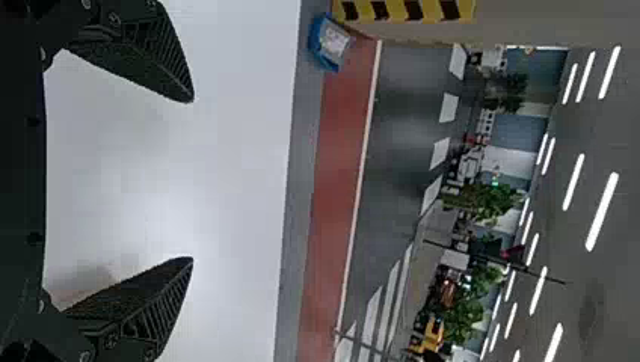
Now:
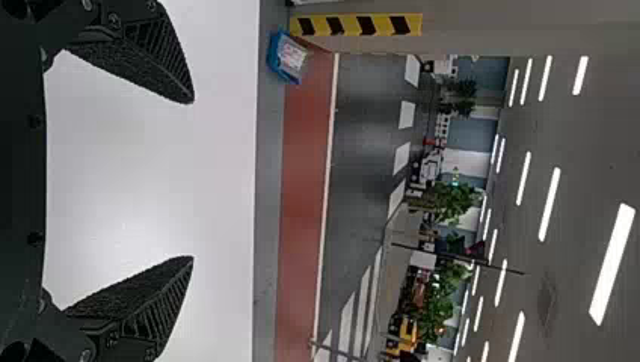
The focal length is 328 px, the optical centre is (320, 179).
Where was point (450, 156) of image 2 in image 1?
[492, 153]
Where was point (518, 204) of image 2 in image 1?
[564, 209]
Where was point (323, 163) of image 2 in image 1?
[359, 153]
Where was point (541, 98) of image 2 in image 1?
[601, 96]
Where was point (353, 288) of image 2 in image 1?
[381, 282]
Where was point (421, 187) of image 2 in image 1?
[459, 185]
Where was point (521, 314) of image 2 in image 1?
[559, 326]
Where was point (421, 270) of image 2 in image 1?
[452, 270]
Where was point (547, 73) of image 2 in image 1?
[611, 68]
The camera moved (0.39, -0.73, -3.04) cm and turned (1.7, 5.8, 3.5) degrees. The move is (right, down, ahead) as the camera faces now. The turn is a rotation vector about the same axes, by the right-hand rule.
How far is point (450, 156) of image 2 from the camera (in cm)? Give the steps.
Same point in image 1: (492, 153)
Lens distortion: small
Corrected for the turn = (492, 153) rotated by (-1.7, -5.8, -3.5) degrees = (450, 155)
Parallax in y = 155 - 156 = -1 px, too small to triangulate
Depth ≈ 1414.6 cm
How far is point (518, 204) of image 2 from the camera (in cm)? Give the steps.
Same point in image 1: (564, 209)
Lens distortion: small
Corrected for the turn = (564, 209) rotated by (-1.7, -5.8, -3.5) degrees = (518, 203)
Parallax in y = 203 - 204 = -1 px, too small to triangulate
Depth ≈ 772.7 cm
